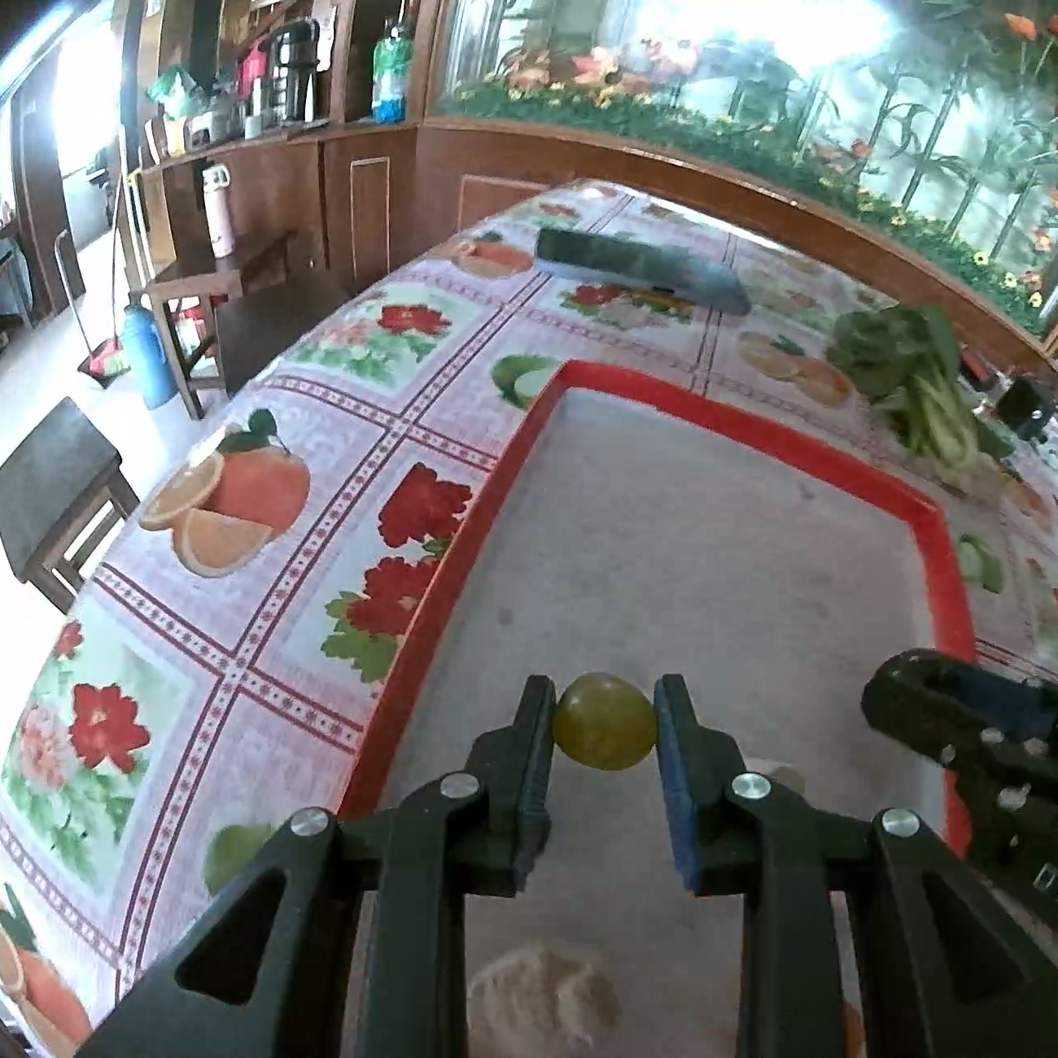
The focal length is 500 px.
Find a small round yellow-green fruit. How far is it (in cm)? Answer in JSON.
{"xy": [604, 721], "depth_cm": 11.1}
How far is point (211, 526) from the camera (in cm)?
14.8
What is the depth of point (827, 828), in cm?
7.0
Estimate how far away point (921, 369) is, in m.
0.284
